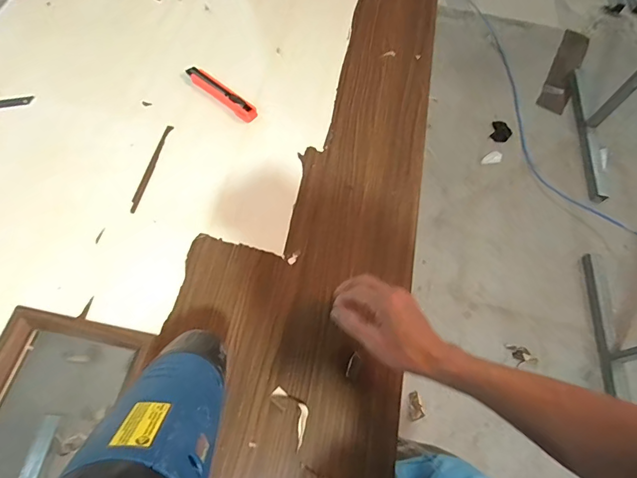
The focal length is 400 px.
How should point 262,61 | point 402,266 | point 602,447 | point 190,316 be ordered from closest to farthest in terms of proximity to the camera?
point 602,447, point 190,316, point 402,266, point 262,61

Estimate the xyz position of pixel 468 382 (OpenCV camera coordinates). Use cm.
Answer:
(15.0, 14.3, 39.7)

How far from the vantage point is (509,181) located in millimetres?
1797

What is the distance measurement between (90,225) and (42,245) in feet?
0.22

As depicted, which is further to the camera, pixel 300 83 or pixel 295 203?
pixel 300 83

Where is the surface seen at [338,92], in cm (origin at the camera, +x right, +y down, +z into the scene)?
(3.6, -27.0, 73.2)

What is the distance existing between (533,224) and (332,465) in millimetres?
1596

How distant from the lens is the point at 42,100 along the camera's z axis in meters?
0.68

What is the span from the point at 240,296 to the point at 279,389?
5.33 inches

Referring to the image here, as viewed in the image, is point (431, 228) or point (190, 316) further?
point (431, 228)

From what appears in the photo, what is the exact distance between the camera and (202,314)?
1.746ft

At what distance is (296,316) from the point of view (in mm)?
542

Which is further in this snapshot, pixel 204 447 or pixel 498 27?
pixel 498 27

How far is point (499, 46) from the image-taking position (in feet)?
7.62

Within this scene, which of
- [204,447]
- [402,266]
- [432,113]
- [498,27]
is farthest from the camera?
[498,27]

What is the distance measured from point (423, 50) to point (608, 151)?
1633 millimetres

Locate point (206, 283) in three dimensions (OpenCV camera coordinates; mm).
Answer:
(-156, 61, 552)

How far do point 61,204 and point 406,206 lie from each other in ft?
1.72

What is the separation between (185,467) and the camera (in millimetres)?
205

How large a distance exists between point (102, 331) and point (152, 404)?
0.34 metres

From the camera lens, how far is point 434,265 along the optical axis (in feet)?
5.12

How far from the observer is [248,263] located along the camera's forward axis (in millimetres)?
572

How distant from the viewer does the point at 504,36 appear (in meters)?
2.34
